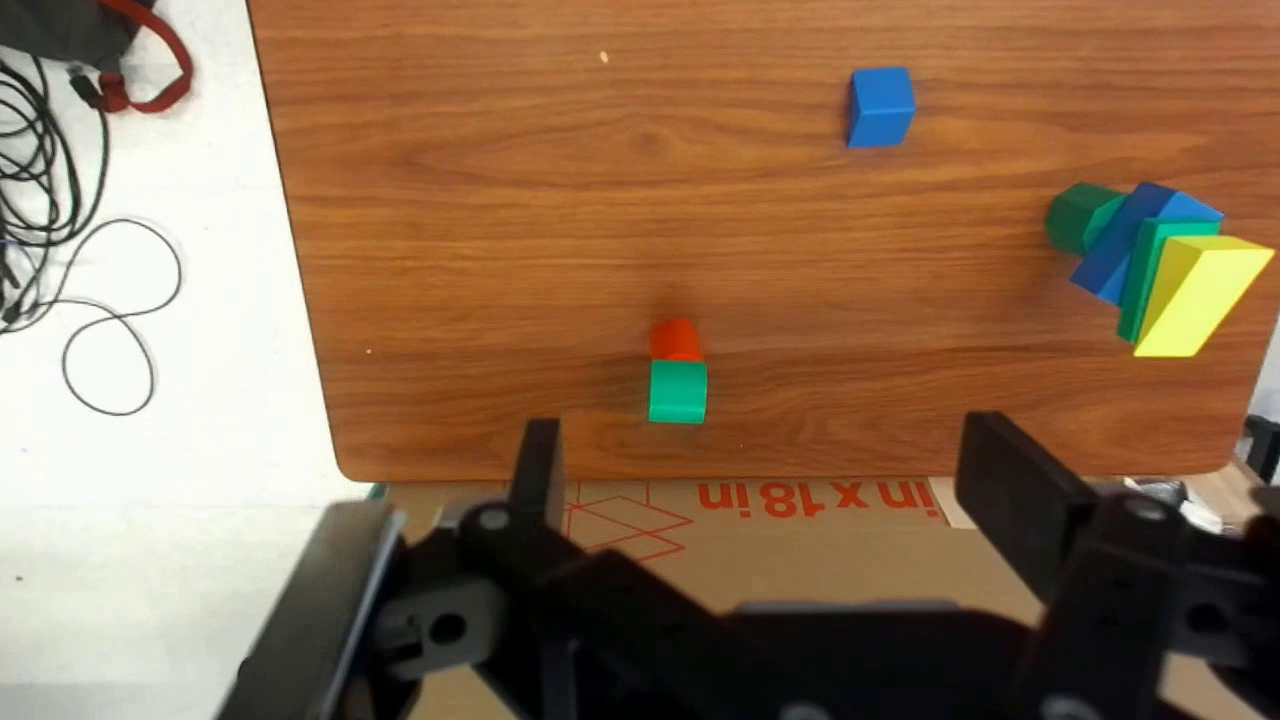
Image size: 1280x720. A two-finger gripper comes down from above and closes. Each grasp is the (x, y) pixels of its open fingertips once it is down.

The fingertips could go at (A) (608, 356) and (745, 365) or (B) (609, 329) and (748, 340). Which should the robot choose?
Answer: A

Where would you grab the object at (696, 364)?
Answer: [[630, 379], [721, 378]]

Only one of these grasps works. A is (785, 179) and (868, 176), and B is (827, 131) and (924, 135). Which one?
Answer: B

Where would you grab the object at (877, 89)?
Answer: [[830, 111], [925, 107]]

